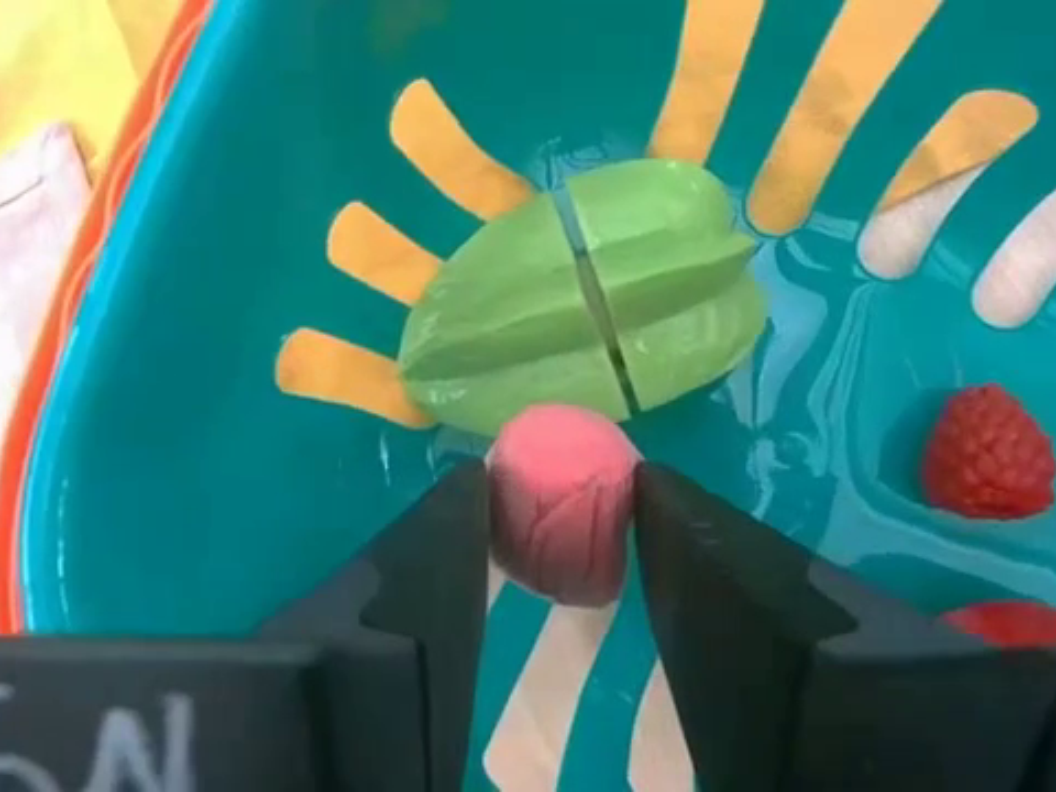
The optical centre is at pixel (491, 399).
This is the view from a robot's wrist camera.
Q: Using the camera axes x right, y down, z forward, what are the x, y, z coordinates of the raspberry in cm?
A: (10.4, 1.2, 14.7)
